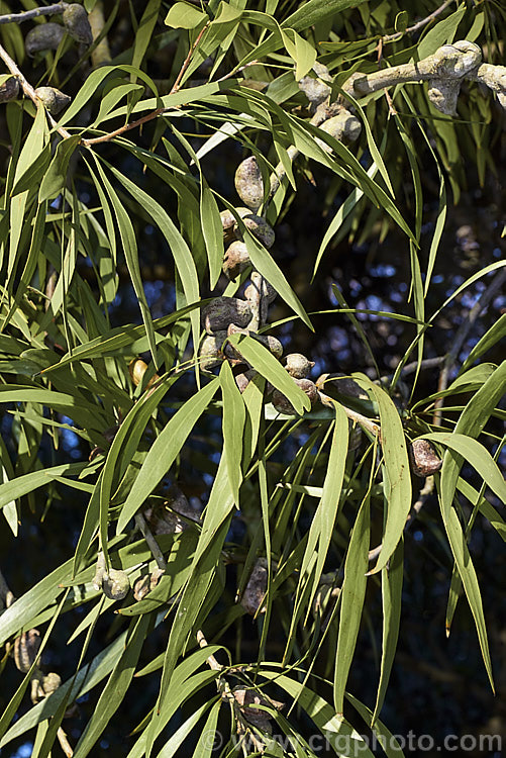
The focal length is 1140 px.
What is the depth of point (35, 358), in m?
0.551
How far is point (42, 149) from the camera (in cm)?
48.8
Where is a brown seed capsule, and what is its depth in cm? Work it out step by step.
Pixel: (256, 589)
Opposite edges: (250, 614), (262, 558)
Apparent size = sqrt((262 - 250)^2 + (614 - 558)^2) = 57 px
Real size ≈ 3.0 cm
Distance from the camera = focal length * real size / apparent size = 1140 * 3.0 / 57 = 60.0 cm
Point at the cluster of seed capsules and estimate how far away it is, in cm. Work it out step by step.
Pixel: (251, 300)
Opposite edges: (239, 165), (280, 411)
Apparent size = sqrt((280 - 239)^2 + (411 - 165)^2) = 249 px
Real size ≈ 12.0 cm
Distance from the camera = focal length * real size / apparent size = 1140 * 12.0 / 249 = 54.9 cm
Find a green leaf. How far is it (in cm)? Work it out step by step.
Pixel: (352, 601)
Opposite edges: (336, 713), (367, 494)
Apparent size = sqrt((367 - 336)^2 + (713 - 494)^2) = 221 px
Real size ≈ 9.4 cm
Distance from the camera = focal length * real size / apparent size = 1140 * 9.4 / 221 = 48.5 cm
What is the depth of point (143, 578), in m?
0.565
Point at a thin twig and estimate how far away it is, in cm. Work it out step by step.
Pixel: (157, 110)
Opposite edges: (87, 147), (209, 22)
Apparent size = sqrt((209 - 87)^2 + (147 - 22)^2) = 175 px
Real size ≈ 7.7 cm
Distance from the camera = focal length * real size / apparent size = 1140 * 7.7 / 175 = 50.2 cm
